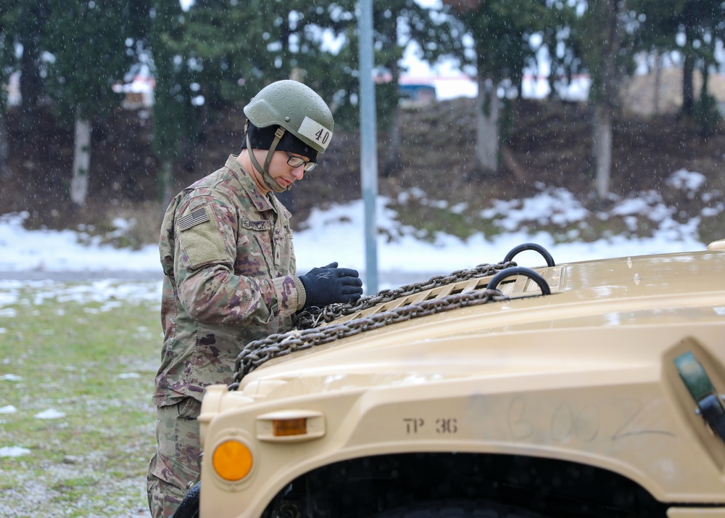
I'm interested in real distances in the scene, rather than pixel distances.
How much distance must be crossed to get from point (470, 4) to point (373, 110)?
1121 centimetres

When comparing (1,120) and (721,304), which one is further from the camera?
(1,120)

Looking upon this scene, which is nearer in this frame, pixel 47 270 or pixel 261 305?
pixel 261 305

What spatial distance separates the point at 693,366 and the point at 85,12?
66.6 feet

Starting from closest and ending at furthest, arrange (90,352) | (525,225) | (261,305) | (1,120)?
(261,305) < (90,352) < (525,225) < (1,120)

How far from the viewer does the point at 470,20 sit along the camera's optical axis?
1814 centimetres

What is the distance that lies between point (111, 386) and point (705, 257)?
5.56m

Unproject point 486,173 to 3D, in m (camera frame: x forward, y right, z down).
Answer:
(20.00, 3.23, -2.22)

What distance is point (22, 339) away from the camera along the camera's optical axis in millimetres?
8633

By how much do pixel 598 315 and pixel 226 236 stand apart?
139 cm

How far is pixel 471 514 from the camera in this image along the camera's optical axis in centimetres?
176

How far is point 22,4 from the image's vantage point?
20047 mm

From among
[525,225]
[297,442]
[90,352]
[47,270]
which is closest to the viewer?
[297,442]

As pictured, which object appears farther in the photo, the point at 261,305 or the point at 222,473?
the point at 261,305

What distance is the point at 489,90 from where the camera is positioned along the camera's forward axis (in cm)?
1962

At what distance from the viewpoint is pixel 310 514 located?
77.9 inches

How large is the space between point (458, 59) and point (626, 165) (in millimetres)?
5125

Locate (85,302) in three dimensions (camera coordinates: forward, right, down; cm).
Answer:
(1115, -401, 64)

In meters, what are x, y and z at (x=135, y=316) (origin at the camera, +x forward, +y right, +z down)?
(10.15, -3.00, 0.76)

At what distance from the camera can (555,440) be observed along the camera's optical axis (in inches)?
65.5

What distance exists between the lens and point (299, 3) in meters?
17.3

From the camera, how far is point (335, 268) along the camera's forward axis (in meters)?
2.96

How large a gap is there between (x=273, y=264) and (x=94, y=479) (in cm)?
249
